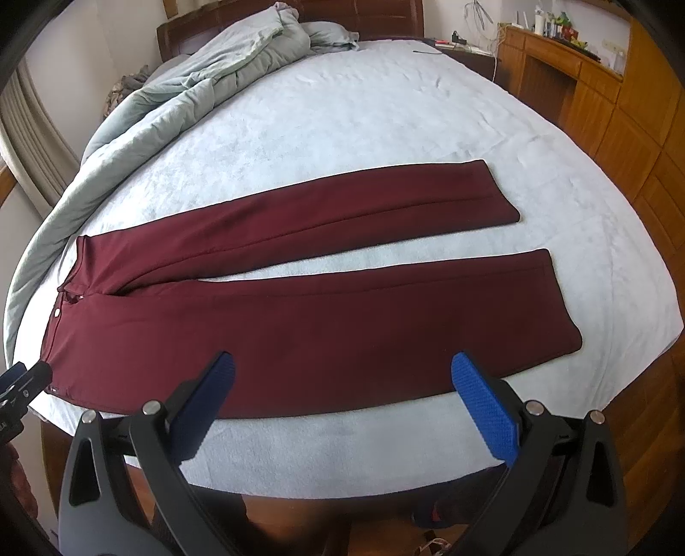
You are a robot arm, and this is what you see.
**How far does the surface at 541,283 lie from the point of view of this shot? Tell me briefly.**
It's roughly 23.0 centimeters from the lens.

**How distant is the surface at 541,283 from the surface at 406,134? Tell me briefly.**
Roughly 35.4 centimeters.

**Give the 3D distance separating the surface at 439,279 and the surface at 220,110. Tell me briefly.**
Around 90.7 centimeters.

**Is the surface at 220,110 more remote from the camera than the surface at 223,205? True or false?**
true

